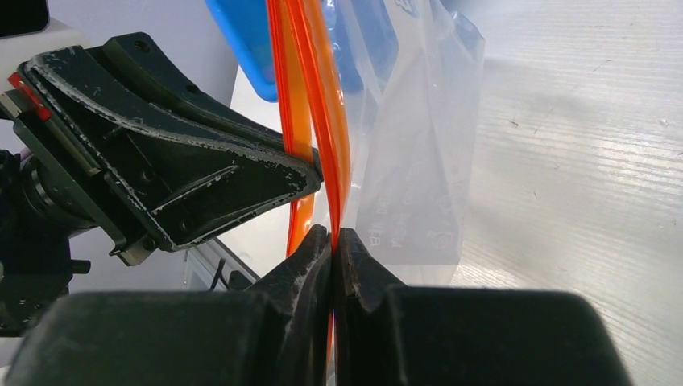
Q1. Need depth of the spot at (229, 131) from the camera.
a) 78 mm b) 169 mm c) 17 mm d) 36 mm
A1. b)

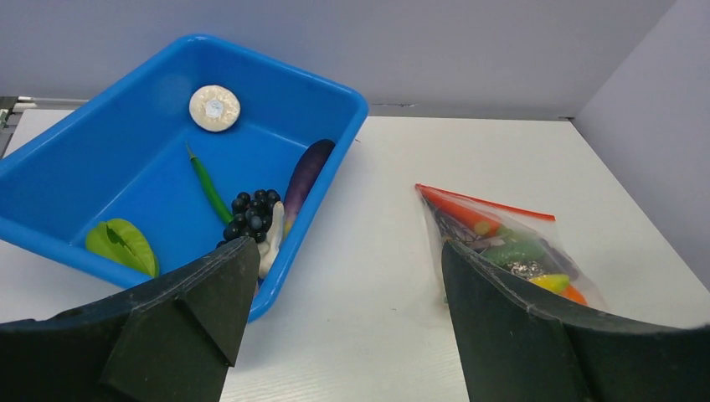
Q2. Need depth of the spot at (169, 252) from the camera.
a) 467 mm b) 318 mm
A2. a)

